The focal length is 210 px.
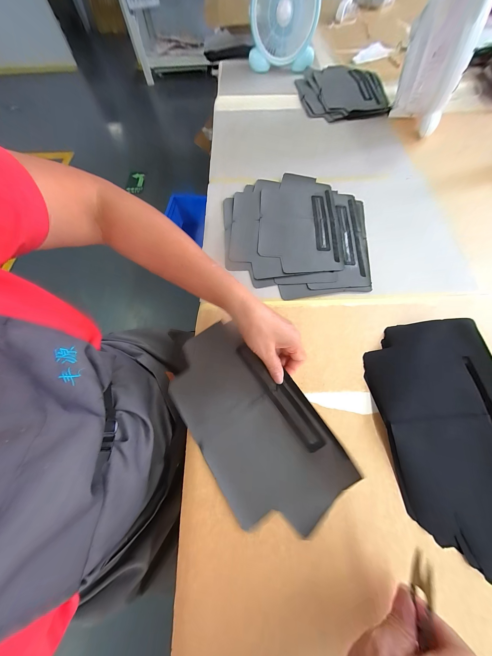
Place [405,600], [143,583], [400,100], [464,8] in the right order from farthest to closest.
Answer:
1. [400,100]
2. [464,8]
3. [143,583]
4. [405,600]

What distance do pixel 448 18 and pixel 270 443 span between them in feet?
2.869

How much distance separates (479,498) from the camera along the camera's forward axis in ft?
0.838

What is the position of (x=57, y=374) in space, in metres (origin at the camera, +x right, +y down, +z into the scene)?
(-0.176, 0.043, 0.195)

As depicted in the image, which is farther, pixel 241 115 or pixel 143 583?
pixel 241 115

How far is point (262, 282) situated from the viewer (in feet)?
1.328

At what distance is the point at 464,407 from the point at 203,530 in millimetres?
377

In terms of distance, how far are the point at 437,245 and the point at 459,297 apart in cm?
16.8

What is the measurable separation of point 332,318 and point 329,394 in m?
0.132

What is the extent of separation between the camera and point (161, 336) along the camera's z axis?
467mm

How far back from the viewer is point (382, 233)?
1.705 feet

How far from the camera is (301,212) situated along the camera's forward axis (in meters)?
0.469

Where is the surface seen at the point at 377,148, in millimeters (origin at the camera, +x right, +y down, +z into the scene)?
(357, -488, 568)

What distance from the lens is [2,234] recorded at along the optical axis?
0.587 feet

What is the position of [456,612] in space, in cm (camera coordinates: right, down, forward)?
(22.6, 30.5, 22.5)

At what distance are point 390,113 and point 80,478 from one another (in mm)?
1022

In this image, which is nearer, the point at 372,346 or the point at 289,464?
the point at 289,464

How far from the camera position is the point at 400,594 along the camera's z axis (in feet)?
0.676

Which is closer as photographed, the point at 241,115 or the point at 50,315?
the point at 50,315

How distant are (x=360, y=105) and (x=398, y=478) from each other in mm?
966

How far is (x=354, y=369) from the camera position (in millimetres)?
336

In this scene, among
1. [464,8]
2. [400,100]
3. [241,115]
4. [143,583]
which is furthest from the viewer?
[241,115]

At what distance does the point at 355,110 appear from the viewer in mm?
613
